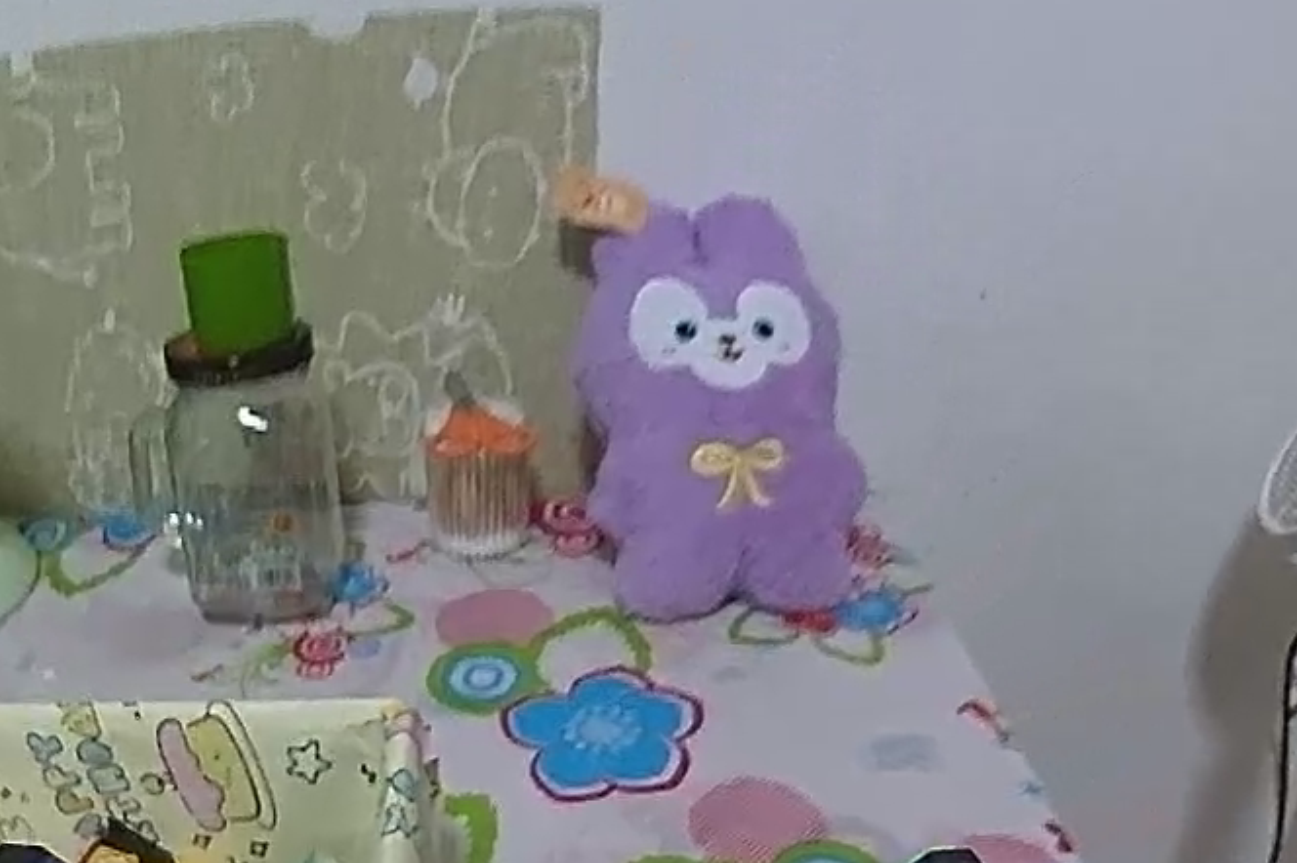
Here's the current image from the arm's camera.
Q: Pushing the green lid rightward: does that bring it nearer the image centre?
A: Yes
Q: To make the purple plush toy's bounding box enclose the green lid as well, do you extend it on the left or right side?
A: Left
